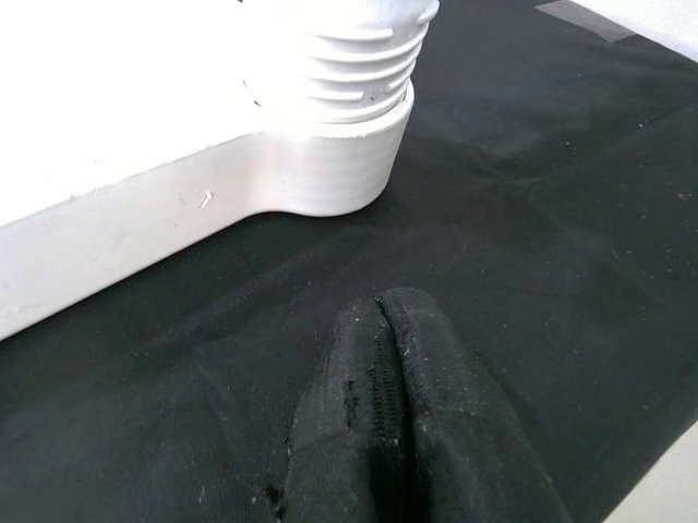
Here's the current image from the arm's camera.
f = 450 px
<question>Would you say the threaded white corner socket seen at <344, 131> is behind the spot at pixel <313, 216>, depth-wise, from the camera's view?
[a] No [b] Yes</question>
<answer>a</answer>
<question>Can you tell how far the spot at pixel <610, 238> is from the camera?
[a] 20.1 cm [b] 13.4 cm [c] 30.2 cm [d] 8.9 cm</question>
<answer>a</answer>
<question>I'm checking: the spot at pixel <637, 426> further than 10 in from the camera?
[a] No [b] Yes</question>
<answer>a</answer>
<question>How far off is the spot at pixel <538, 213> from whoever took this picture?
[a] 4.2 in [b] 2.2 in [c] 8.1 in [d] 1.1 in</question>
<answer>c</answer>
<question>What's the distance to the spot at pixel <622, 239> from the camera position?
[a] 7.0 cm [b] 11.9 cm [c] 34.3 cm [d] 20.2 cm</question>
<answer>d</answer>
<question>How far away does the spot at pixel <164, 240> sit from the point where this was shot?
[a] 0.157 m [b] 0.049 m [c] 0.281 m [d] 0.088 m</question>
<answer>a</answer>
